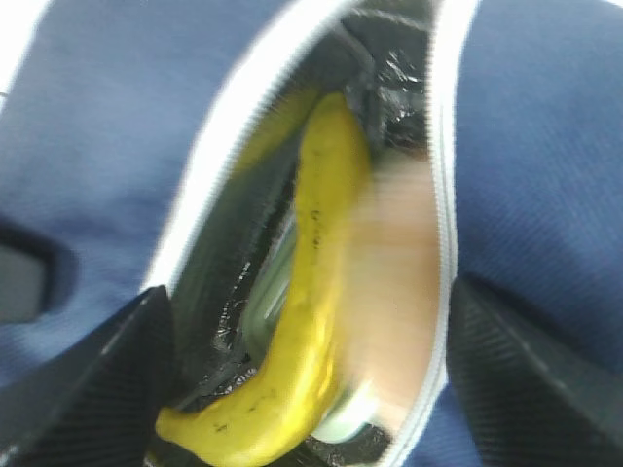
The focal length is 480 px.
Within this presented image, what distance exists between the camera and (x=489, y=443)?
0.098 metres

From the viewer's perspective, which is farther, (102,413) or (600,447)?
(102,413)

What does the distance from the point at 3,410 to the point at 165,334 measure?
46 mm

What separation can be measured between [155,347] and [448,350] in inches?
2.77

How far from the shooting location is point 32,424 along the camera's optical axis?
0.064 metres

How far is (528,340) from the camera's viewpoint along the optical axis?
88 mm

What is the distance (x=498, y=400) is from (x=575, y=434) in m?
0.026

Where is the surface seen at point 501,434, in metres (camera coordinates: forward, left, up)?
(0.092, -0.036, -0.042)

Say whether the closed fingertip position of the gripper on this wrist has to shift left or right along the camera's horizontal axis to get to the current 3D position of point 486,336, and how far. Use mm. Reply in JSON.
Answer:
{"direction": "right", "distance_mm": 36}

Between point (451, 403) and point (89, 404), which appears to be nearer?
point (89, 404)

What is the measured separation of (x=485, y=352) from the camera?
98 mm

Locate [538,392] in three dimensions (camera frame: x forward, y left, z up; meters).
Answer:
(0.078, -0.036, -0.029)

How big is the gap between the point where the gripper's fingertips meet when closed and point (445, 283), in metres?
0.035

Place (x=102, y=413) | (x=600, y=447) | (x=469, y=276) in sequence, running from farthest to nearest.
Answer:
(x=469, y=276) → (x=102, y=413) → (x=600, y=447)

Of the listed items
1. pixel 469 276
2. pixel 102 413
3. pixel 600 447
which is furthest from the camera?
pixel 469 276

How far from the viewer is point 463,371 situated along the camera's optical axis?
0.356 feet

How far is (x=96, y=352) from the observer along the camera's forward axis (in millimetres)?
85

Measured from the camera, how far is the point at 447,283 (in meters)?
0.115

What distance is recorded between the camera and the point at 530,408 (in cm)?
8.1

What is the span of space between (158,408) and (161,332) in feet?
0.056

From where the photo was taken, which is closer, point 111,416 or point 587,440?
point 587,440

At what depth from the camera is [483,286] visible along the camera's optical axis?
0.107 meters

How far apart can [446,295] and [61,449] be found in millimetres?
84

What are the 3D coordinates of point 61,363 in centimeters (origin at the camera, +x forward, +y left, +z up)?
(8.2, 4.3, -2.5)

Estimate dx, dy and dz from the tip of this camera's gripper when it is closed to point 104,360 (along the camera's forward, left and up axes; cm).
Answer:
(-3.7, 3.5, 0.0)
